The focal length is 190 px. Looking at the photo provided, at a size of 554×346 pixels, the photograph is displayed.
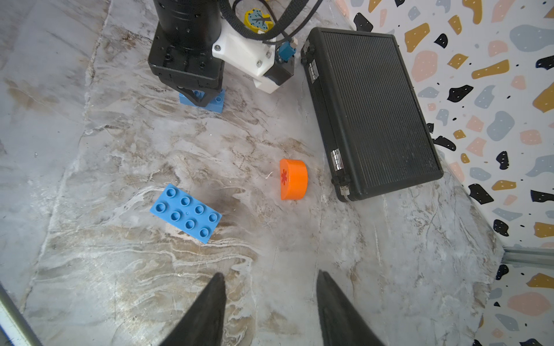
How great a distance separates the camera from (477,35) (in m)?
0.370

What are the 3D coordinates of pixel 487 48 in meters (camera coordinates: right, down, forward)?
(0.408, -0.219, 0.369)

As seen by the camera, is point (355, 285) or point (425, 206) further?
point (425, 206)

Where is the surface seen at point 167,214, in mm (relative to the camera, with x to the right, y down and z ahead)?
(-106, 40, 195)

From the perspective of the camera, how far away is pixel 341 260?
330 millimetres

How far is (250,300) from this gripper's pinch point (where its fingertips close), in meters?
0.213

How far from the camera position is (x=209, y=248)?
269mm

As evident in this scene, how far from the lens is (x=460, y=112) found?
446 mm

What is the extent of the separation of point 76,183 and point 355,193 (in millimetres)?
375

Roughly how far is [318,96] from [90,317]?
16.71 inches

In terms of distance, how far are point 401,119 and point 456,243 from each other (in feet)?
0.995

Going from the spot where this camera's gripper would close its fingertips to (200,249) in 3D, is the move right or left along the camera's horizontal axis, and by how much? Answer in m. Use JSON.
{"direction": "left", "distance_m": 0.099}

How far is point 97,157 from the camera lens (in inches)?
9.87

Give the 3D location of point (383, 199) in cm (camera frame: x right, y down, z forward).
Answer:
(22.2, 5.1, 39.2)

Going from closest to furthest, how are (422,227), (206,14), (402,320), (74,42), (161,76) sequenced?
(206,14), (161,76), (74,42), (402,320), (422,227)

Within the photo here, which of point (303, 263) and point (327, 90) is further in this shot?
point (327, 90)

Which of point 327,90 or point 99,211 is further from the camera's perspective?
point 327,90

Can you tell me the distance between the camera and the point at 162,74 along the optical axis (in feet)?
0.650

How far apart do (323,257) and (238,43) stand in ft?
1.006

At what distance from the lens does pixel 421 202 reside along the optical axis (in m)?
0.425

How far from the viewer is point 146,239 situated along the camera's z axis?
0.248 m

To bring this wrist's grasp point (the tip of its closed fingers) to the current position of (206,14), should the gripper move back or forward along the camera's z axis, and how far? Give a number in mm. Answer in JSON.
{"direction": "forward", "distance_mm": 75}

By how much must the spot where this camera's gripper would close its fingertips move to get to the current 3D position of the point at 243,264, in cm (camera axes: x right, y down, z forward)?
(-4.2, 7.3, 18.4)

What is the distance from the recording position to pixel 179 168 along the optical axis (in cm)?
28.0

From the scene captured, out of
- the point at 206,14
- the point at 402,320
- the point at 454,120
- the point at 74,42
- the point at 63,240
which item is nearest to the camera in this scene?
the point at 206,14

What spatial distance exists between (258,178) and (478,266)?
0.537m

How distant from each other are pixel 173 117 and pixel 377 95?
1.154 feet
